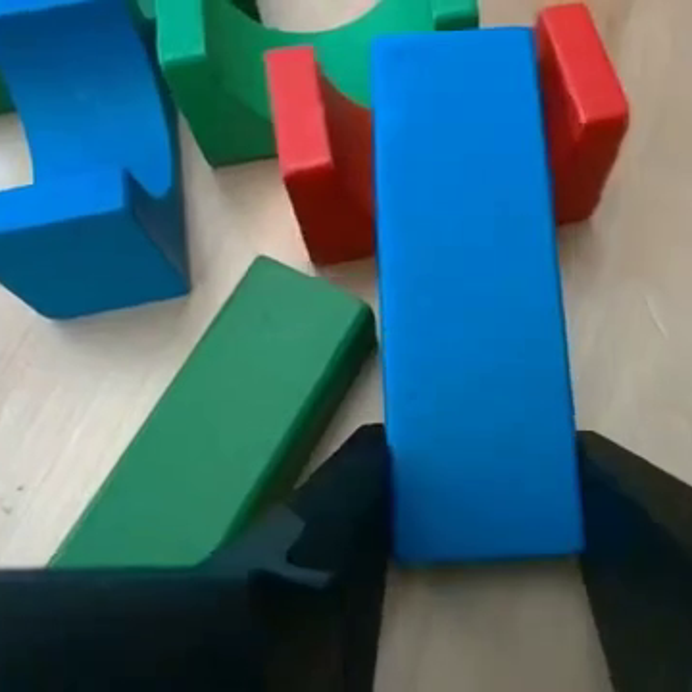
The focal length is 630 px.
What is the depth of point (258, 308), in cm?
11.0
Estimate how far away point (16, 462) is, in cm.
11.5
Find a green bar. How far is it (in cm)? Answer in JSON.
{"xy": [220, 433], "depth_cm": 10.1}
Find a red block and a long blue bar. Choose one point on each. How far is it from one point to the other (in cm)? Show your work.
Red block: at (585, 106), depth ≈ 10.3 cm
Long blue bar: at (473, 289), depth ≈ 9.9 cm
Difference across the image ≈ 3.6 cm
Depth difference = 10.3 - 9.9 = 0.4 cm
Straight-line distance = sqrt(difference across the image^2 + depth difference^2) = sqrt(3.6^2 + 0.4^2) = 3.6 cm
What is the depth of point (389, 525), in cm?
9.2
